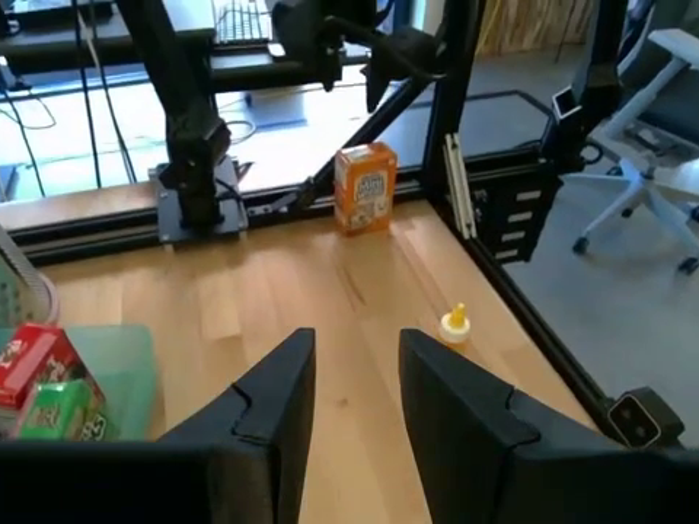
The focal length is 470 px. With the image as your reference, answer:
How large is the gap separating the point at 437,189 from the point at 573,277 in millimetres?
1329

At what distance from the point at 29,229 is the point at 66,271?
0.351 feet

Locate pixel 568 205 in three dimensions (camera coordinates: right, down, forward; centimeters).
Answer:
(98.5, -25.3, 221.2)

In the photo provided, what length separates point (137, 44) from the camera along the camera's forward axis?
1.678 ft

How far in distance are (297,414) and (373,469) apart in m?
0.411

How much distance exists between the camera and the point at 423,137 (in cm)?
80.4

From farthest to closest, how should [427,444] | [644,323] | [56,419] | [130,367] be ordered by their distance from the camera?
[644,323] → [130,367] → [56,419] → [427,444]

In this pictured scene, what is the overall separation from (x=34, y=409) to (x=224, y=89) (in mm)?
830

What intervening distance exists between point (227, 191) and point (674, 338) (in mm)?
1648

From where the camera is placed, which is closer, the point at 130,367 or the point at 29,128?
the point at 130,367

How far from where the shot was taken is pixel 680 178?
2408mm

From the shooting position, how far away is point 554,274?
6.159 ft

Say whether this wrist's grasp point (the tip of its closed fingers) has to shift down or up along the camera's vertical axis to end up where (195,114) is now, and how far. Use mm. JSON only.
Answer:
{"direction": "up", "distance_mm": 204}

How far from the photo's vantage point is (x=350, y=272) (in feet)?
2.102

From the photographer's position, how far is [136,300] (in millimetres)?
582

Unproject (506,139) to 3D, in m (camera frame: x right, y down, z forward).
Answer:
(0.849, -0.673, 2.656)

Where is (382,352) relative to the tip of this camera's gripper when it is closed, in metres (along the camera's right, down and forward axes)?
(0.035, 0.085, 0.437)

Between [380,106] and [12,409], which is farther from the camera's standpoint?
[380,106]

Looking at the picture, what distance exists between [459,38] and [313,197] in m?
0.282

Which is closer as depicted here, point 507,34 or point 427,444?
point 427,444

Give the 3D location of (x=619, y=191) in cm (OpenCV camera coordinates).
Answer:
(120.9, -31.7, 221.3)

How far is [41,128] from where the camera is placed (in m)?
2.352

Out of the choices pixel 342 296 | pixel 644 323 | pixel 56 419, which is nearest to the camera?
pixel 56 419

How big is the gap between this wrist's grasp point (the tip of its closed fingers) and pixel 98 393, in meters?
0.416

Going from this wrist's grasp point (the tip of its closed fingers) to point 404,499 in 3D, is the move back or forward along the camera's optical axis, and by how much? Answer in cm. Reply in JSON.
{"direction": "forward", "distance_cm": 31.8}

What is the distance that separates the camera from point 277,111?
279.5 centimetres

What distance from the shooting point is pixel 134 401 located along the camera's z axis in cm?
44.5
